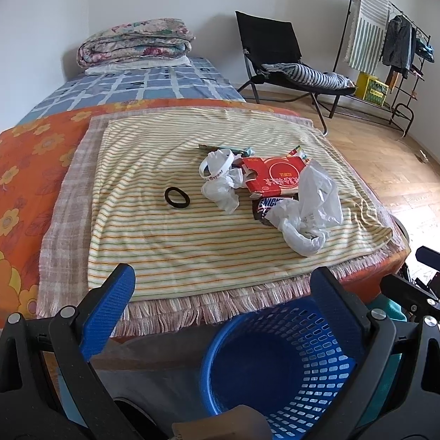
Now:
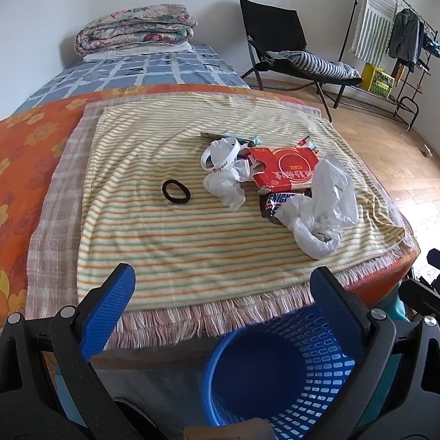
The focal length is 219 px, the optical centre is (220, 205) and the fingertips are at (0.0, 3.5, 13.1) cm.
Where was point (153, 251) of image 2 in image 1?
[157, 249]
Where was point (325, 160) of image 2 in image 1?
[309, 166]
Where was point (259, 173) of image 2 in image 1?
[251, 180]
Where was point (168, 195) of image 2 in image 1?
[170, 200]
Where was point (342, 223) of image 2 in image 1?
[327, 223]
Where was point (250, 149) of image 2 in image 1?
[243, 159]
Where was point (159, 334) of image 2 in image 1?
[162, 322]
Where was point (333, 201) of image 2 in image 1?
[318, 203]
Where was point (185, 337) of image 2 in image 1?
[185, 325]
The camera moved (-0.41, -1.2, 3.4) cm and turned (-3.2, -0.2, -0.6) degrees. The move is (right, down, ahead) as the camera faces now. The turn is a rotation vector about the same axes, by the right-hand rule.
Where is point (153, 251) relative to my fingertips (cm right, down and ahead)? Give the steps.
Match in image 1: (157, 249)
Lens distortion: small
With the camera's turn undone = (157, 249) rotated by (3.2, 0.2, 0.6) degrees = (158, 236)
Parallax in y = 236 - 251 = -15 px
Pixels from centre = 236 - 205 = 31 px
Depth = (focal length × move down - pixels from centre × move ahead) / parallax = (219 × (-1.2) - 31 × 3.4) / (-15) = (-262.8 - 105.4) / (-15) = -368.2 / (-15) = 24.5 cm
Right of the camera ≈ -7.8 cm
Down from the camera ≈ 5.3 cm
Offset = (right, down, depth) - fingertips = (-7.8, 5.3, 24.5) - (0.0, 3.5, 13.1) = (-7.8, 1.8, 11.4) cm
Between the fingers? no
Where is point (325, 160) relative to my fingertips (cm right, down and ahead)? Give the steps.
Match in image 1: (309, 166)
Lens distortion: too large to triangulate
Estimated depth ≈ 23.9 cm
Right of the camera ≈ 12.8 cm
Down from the camera ≈ -5.5 cm
Offset = (right, down, depth) - fingertips = (12.8, -5.5, 23.9) - (0.0, 3.5, 13.1) = (12.8, -9.0, 10.8) cm
Between the fingers? no
